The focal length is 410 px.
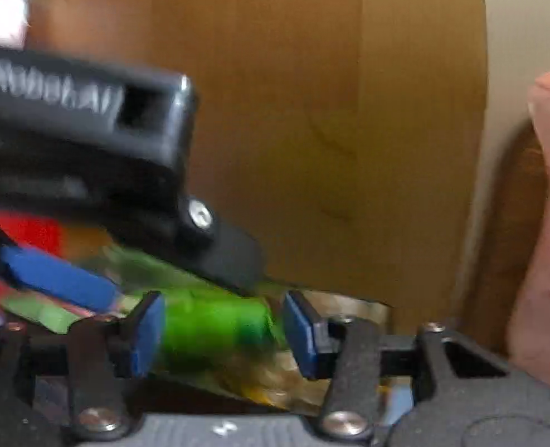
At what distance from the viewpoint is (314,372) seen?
9.8 cm

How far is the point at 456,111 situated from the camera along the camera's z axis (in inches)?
10.19

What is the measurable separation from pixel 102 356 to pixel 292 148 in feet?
0.827

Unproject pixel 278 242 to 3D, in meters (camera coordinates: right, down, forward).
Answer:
(0.003, 0.015, 0.336)

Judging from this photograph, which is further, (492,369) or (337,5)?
(337,5)

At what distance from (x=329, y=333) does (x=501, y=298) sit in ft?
0.790

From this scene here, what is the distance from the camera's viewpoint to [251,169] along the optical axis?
1.061 feet

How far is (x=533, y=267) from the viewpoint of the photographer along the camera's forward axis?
239 mm

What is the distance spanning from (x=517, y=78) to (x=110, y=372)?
30.7 centimetres

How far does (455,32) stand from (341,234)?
172mm

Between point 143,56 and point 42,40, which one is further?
point 42,40

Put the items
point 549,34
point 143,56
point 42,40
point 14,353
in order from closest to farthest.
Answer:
1. point 14,353
2. point 549,34
3. point 143,56
4. point 42,40

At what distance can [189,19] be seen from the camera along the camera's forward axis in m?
0.302

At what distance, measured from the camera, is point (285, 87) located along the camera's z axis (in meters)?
0.294

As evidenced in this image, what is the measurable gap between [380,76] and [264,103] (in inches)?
3.50

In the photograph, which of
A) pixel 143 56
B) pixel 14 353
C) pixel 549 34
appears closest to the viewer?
pixel 14 353

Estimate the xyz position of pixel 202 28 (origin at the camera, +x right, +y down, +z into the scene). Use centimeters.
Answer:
(-5.5, -15.5, 30.1)

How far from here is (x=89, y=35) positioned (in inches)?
13.41

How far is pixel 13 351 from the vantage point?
6.9cm

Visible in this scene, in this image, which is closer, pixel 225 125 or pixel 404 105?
pixel 404 105

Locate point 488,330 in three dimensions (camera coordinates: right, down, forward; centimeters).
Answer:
(16.7, 8.4, 28.6)

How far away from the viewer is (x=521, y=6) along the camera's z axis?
0.785 ft

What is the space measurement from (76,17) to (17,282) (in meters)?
0.317
